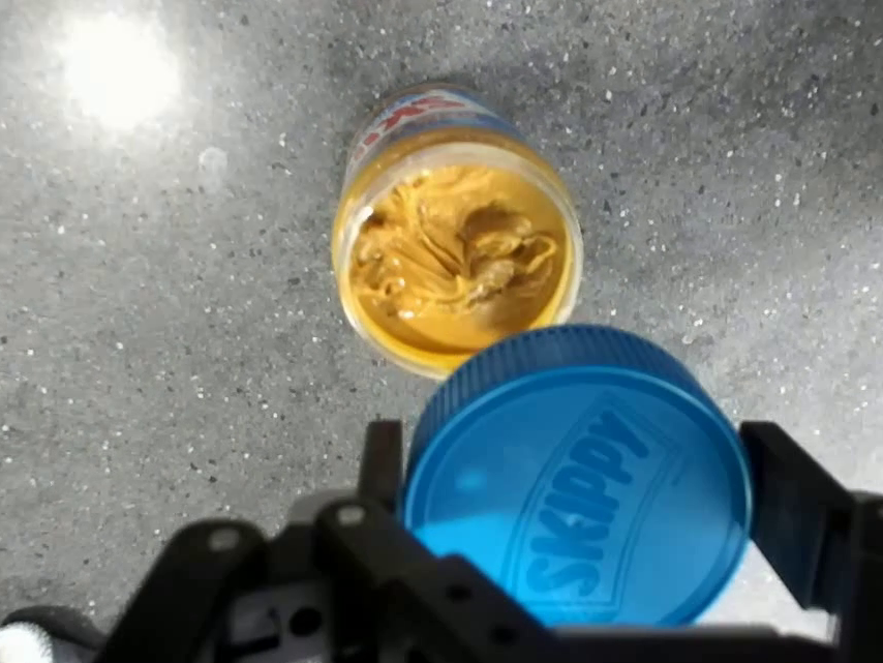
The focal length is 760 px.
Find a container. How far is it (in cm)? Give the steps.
Position in the image: (455, 223)
Endpoints: (335, 275), (555, 172)
Size in the image = √((555 - 335)² + (275 - 172)²) = 243 px
Physical size ≈ 6.1 cm
Distance = focal length × physical size / size in the image = 760 × 6.1 / 243 = 19.1 cm
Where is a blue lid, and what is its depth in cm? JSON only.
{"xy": [579, 482], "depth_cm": 14.7}
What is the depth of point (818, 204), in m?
0.331
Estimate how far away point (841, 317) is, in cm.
35.8
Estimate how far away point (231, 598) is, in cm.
10.1
